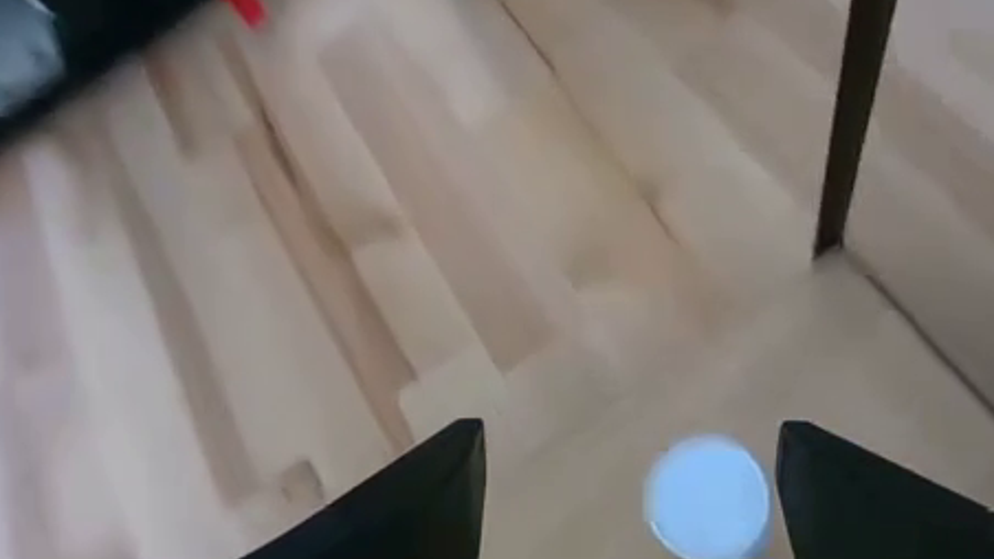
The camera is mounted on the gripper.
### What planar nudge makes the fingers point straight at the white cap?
19 millimeters to the right, 27 millimeters down

